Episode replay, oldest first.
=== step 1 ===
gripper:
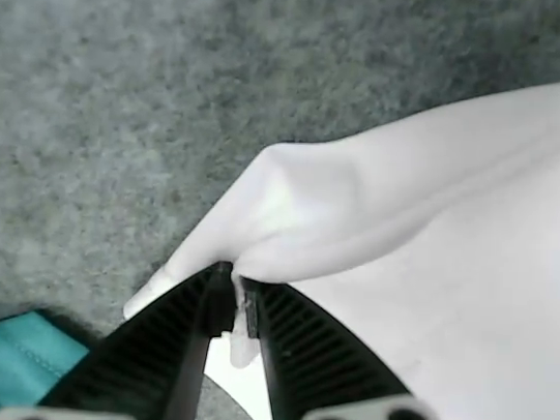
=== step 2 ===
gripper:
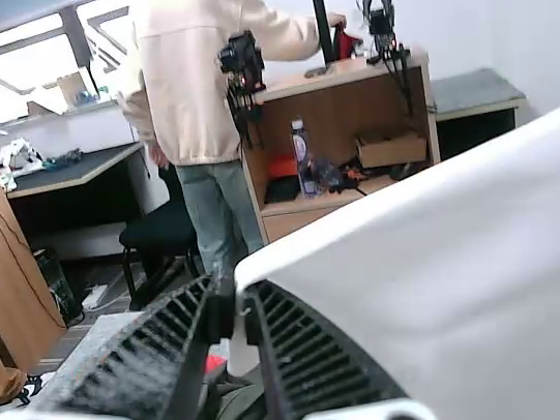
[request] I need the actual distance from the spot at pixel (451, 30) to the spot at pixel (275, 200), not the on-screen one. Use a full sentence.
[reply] Taking depth into account, the spot at pixel (451, 30) and the spot at pixel (275, 200) are 0.976 m apart.
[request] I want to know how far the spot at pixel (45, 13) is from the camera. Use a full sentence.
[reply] The distance from the camera to the spot at pixel (45, 13) is 2.143 m.
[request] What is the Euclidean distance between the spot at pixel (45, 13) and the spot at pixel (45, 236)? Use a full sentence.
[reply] The segment joining the spot at pixel (45, 13) and the spot at pixel (45, 236) has a length of 1.091 m.
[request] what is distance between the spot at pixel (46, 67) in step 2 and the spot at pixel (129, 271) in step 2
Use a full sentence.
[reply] The vector from the spot at pixel (46, 67) in step 2 to the spot at pixel (129, 271) in step 2 has a length of 1.116 m.
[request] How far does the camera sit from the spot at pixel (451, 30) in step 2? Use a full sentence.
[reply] Measured from the camera, the spot at pixel (451, 30) in step 2 is 1.824 m away.
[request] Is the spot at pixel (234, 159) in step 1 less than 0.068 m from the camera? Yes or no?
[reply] no
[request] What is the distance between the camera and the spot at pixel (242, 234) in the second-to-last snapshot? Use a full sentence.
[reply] Measured from the camera, the spot at pixel (242, 234) in the second-to-last snapshot is 0.121 m away.
